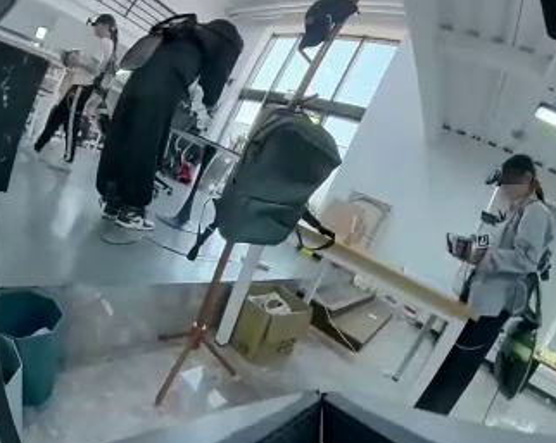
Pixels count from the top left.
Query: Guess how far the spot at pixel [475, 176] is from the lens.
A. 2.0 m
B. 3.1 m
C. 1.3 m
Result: B
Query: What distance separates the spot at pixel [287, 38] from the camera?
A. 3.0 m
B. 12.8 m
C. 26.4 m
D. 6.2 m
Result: D
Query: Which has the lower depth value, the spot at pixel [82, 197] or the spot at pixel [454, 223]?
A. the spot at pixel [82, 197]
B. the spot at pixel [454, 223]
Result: A
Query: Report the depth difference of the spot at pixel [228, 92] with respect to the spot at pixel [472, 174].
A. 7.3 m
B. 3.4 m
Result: B
